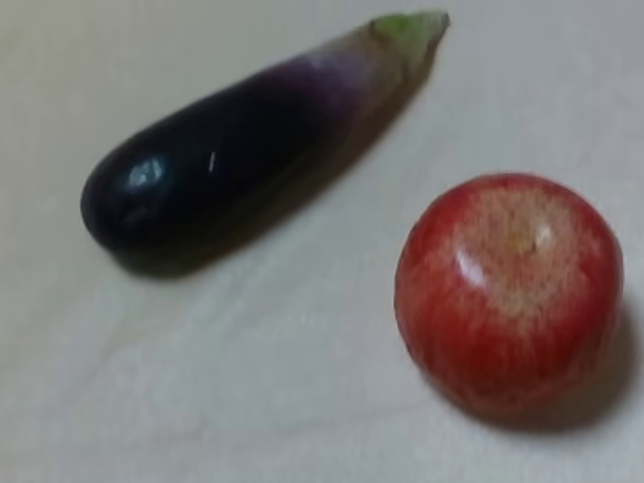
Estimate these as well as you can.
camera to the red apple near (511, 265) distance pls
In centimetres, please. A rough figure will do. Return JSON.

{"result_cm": 33}

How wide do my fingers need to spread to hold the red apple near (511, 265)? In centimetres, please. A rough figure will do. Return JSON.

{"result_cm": 8}

